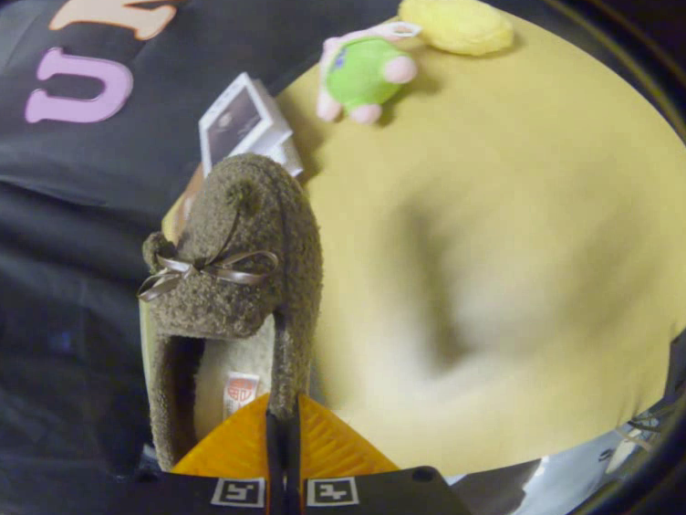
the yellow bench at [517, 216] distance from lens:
27.2 centimetres
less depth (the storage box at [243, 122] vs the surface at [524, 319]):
the surface at [524, 319]
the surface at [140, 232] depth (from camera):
93.1 centimetres
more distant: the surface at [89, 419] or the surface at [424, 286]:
the surface at [89, 419]
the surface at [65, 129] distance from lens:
51.9 centimetres
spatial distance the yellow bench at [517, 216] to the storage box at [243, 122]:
42.7 centimetres
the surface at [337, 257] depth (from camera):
40.2 centimetres
